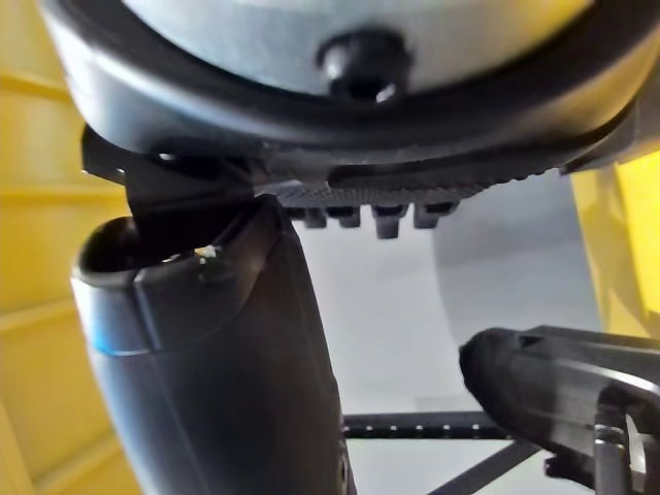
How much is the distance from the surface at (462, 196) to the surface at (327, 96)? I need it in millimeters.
roughly 49 millimeters
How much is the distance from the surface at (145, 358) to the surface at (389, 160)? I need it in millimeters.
roughly 61 millimeters
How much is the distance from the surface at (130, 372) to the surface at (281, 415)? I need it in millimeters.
roughly 32 millimeters
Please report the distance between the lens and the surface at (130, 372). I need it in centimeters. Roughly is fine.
roughly 6 centimeters
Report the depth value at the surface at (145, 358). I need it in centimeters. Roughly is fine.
roughly 6 centimeters
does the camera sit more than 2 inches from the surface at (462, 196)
yep
